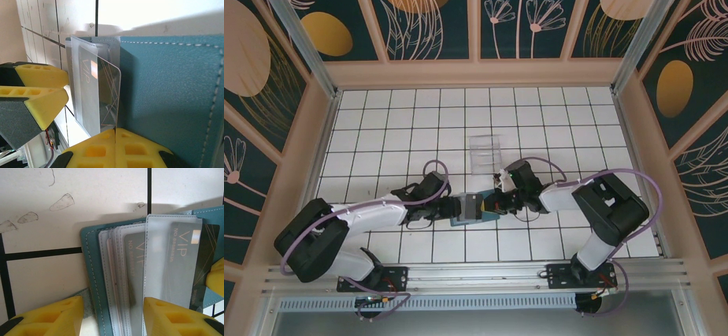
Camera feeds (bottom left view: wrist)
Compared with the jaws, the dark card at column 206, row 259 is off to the right.
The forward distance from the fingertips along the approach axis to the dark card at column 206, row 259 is 4cm.
